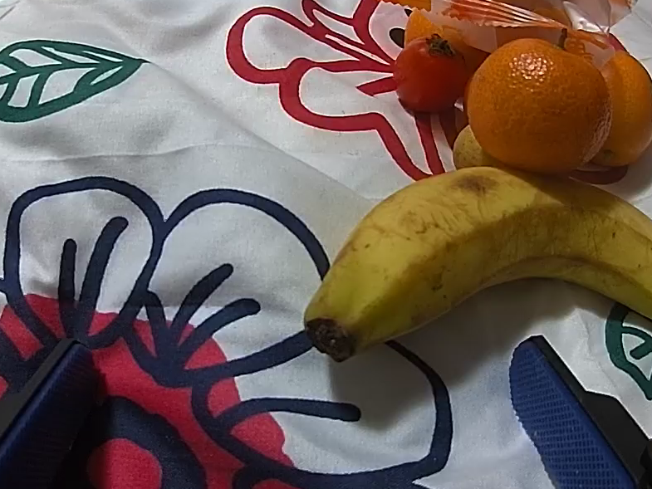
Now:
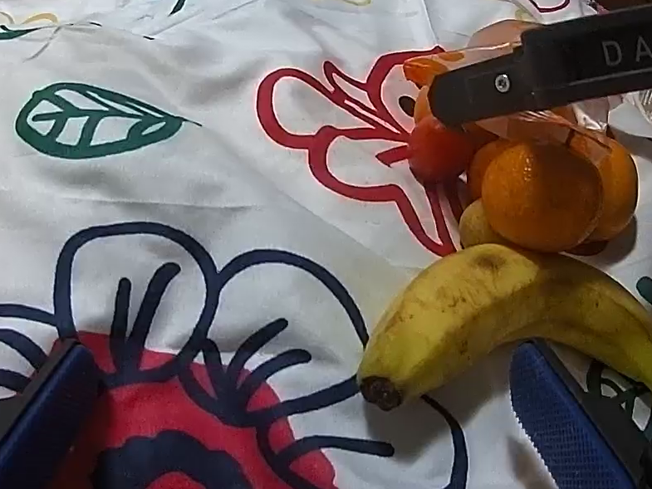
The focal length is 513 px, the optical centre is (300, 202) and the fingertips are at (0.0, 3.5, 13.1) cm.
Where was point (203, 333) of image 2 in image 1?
[144, 286]
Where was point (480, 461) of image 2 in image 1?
[466, 428]
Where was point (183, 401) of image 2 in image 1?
[128, 364]
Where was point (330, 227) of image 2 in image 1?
[295, 160]
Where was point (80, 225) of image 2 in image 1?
[28, 185]
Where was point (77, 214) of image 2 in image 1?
[27, 175]
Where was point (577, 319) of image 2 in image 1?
[590, 253]
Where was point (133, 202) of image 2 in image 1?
[79, 158]
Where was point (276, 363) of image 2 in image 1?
[223, 316]
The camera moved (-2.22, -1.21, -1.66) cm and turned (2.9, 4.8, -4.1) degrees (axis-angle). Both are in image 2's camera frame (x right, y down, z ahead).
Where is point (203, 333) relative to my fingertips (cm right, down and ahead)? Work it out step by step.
In image 1: (144, 286)
Lens distortion: small
Corrected for the turn = (144, 286) rotated by (-2.9, -4.8, 4.1) degrees = (87, 302)
Disparity in x = 87 − 203 = -116 px
Pixels from centre = 87 − 300 = -213 px
Depth = (focal length × move right − pixels from centre × move ahead) ÷ disparity = (513 × (-2.22) − (-213) × (-1.66)) ÷ (-116) = (-1138.86 − 353.58) ÷ (-116) = -1492.44 ÷ (-116) = 12.9 cm
Right of the camera ≈ -2.5 cm
Down from the camera ≈ 3.4 cm
Offset = (right, down, depth) − fingertips = (-2.5, 3.4, 12.9) − (0.0, 3.5, 13.1) = (-2.5, -0.1, -0.2) cm
Would the fingertips close on that exact spot? maybe
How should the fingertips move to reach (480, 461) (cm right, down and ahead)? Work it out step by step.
In image 1: (466, 428)
Lens distortion: too large to triangulate
Estimated depth ≈ 11.3 cm
Right of the camera ≈ 4.6 cm
Down from the camera ≈ 6.6 cm
Offset = (right, down, depth) − fingertips = (4.6, 6.6, 11.3) − (0.0, 3.5, 13.1) = (4.6, 3.1, -1.8) cm
Would the fingertips close on that exact spot? no
